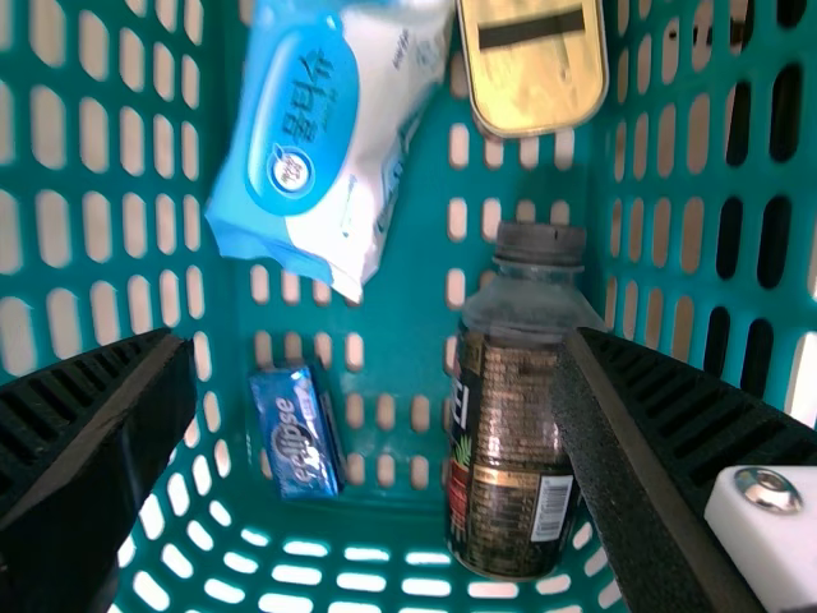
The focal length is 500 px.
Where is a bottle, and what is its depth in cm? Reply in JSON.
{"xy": [508, 434], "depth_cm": 21.1}
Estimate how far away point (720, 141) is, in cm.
15.3
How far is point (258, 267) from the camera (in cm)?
27.8
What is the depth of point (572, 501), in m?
0.220
